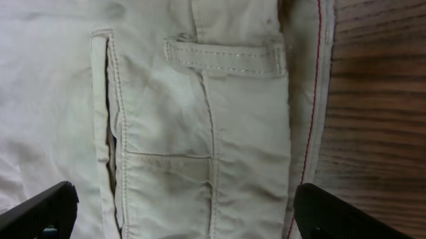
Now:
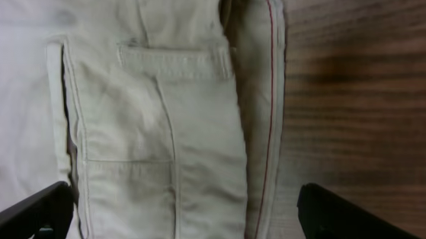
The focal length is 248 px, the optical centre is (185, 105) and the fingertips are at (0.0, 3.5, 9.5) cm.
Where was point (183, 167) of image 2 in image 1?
[222, 163]
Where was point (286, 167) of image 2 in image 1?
[325, 168]
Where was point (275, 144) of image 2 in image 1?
[315, 144]
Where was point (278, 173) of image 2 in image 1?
[316, 173]
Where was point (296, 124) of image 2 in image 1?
[337, 124]
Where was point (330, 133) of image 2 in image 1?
[375, 135]
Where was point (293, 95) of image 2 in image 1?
[337, 94]
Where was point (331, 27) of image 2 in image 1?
[385, 24]
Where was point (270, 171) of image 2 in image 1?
[308, 171]
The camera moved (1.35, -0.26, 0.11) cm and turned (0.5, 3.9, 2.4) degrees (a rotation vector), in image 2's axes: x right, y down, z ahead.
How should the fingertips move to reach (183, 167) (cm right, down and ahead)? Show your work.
Same point in image 1: (222, 163)
Lens distortion: small
Corrected for the turn = (222, 163) rotated by (-0.5, -3.9, -2.4) degrees = (207, 164)
Disparity in x = 207 - 183 = 24 px
Pixels from centre = 207 - 185 = 22 px
Depth = (focal length · move right - pixels from centre · move ahead) / disparity = (248 · 1.35 - 22 · 0.11) / 24 = (334.8 - 2.42) / 24 = 332.38 / 24 = 13.8 cm
Right of the camera = (x - centre x) · depth / focal length = (183 - 185) · 13.8 / 248 = -0.1 cm
Down from the camera = (y - centre y) · depth / focal length = (167 - 105) · 13.8 / 248 = 3.5 cm
Offset = (right, down, depth) - fingertips = (-0.1, 3.5, 13.8) - (0.0, 3.5, 9.5) = (-0.1, 0.0, 4.3) cm
Between the fingers? no
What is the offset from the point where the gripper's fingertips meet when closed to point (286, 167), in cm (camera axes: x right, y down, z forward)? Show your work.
Same point in image 1: (325, 168)
Lens distortion: small
Corrected for the turn = (325, 168) rotated by (-0.5, -3.9, -2.4) degrees = (306, 163)
Disparity in x = 306 - 286 = 20 px
Pixels from centre = 306 - 185 = 121 px
Depth = (focal length · move right - pixels from centre · move ahead) / disparity = (248 · 1.35 - 121 · 0.11) / 20 = (334.8 - 13.31) / 20 = 321.49 / 20 = 16.1 cm
Right of the camera = (x - centre x) · depth / focal length = (286 - 185) · 16.1 / 248 = 6.6 cm
Down from the camera = (y - centre y) · depth / focal length = (167 - 105) · 16.1 / 248 = 4.0 cm
Offset = (right, down, depth) - fingertips = (6.6, 4.0, 16.1) - (0.0, 3.5, 9.5) = (6.6, 0.5, 6.6) cm
Between the fingers? no
